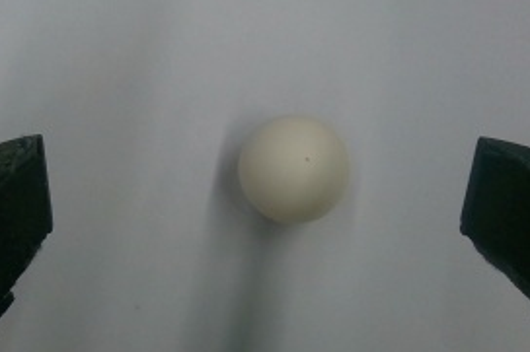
distance camera to the white ball located at (295, 164): 13.6 cm.
estimated width of the white ball located at (295, 164): 3.7 cm.
